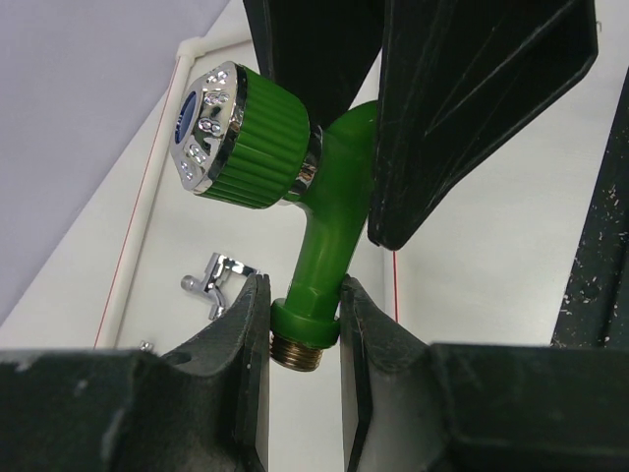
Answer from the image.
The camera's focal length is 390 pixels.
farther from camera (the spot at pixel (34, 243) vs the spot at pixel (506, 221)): the spot at pixel (34, 243)
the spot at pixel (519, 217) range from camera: 15.8 inches
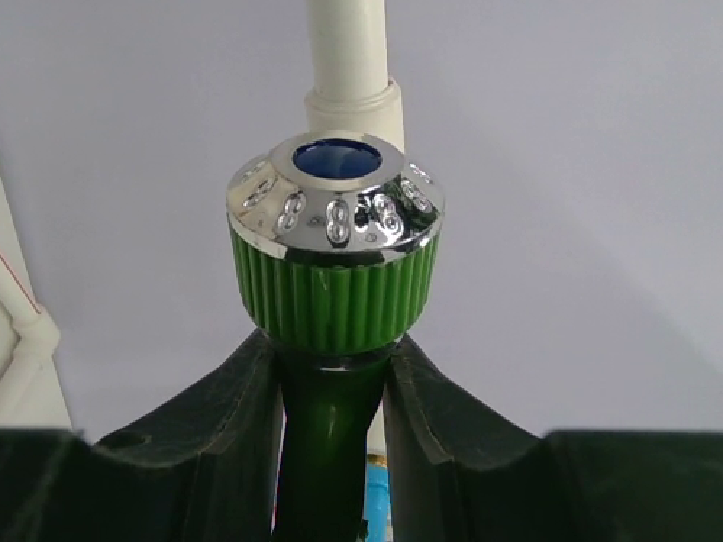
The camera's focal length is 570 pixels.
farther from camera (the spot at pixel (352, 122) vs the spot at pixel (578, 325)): the spot at pixel (578, 325)
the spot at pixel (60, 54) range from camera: 20.1 inches
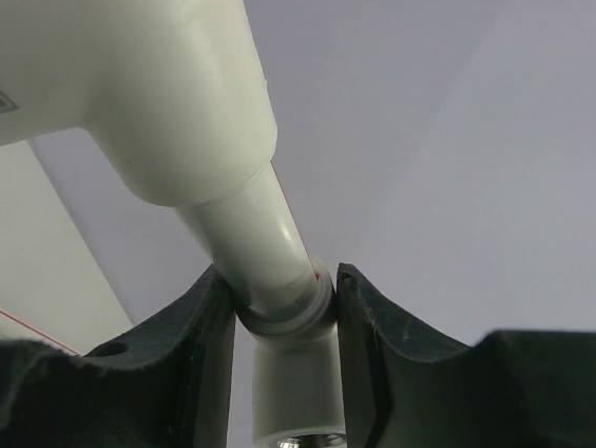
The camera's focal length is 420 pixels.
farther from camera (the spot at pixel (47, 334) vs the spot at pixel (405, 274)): the spot at pixel (405, 274)
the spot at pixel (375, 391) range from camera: 2.9 inches
